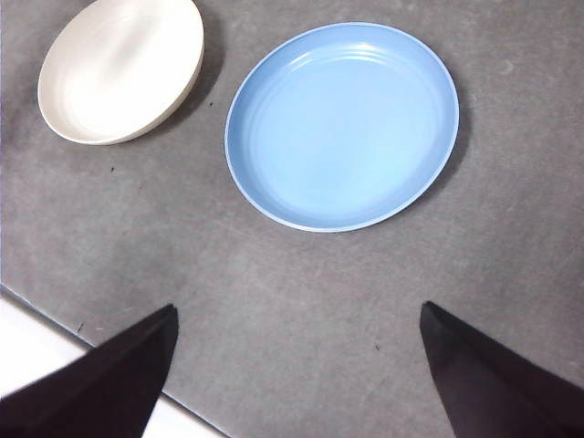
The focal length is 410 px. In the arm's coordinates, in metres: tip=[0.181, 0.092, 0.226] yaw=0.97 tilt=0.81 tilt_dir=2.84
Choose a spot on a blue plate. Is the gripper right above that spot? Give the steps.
Blue plate: at (343, 122)
Going straight down, the gripper lands at: (381, 361)
Gap right in the image ≈ -0.018 m
Gap up in the image ≈ 0.202 m
Image right, in the arm's axes = (cos(yaw), sin(yaw)) = (cos(0.97), sin(0.97)) = (0.565, 0.825)
Image up, in the arm's axes = (-sin(yaw), cos(yaw)) = (-0.825, 0.565)
Move = gap right × image right + gap up × image up = -0.018 × (0.565, 0.825) + 0.202 × (-0.825, 0.565) = (-0.177, 0.099) m
Target = tip + move = (0.181, 0.092) + (-0.177, 0.099) = (0.004, 0.191) m
Distance to move = √((-0.177)² + 0.099²) = 0.203 m
Lined up (within 0.02 m)? 0.203 ≥ 0.02, so no
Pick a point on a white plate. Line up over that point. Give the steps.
White plate: at (119, 68)
Going straight down, the gripper lands at: (381, 361)
Gap right in the image ≈ -0.265 m
Gap up in the image ≈ 0.308 m
Image right, in the arm's axes = (cos(yaw), sin(yaw)) = (cos(0.97), sin(0.97)) = (0.565, 0.825)
Image up, in the arm's axes = (-sin(yaw), cos(yaw)) = (-0.825, 0.565)
Move = gap right × image right + gap up × image up = -0.265 × (0.565, 0.825) + 0.308 × (-0.825, 0.565) = (-0.404, -0.045) m
Target = tip + move = (0.181, 0.092) + (-0.404, -0.045) = (-0.223, 0.047) m
Distance to move = √((-0.404)² + (-0.045)²) = 0.406 m
Lined up before moving (within 0.02 m)? 0.406 ≥ 0.02, so no
